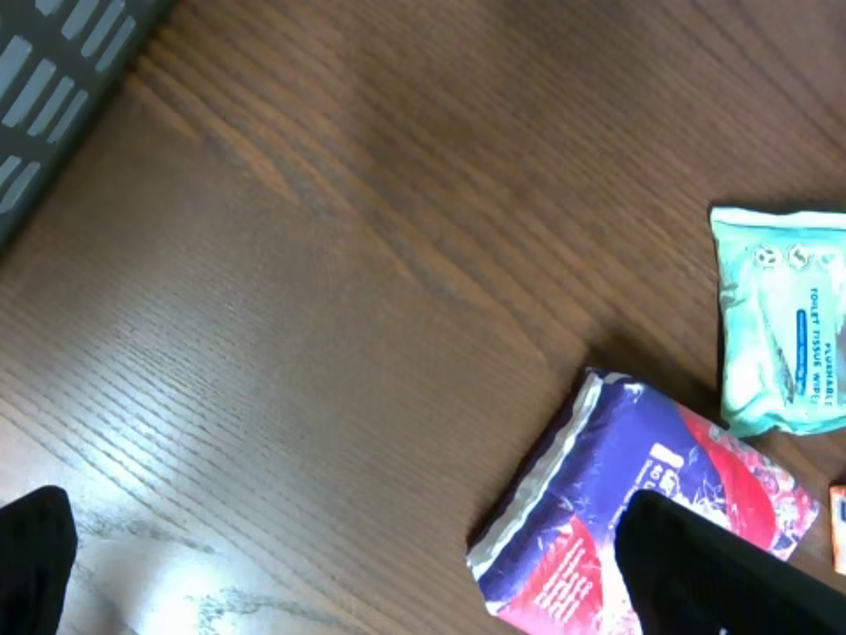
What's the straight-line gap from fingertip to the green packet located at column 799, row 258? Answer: 32.7 centimetres
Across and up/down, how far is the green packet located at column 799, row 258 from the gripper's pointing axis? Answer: 24.4 centimetres to the right; 3.2 centimetres down
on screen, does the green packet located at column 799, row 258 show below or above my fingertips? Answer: above
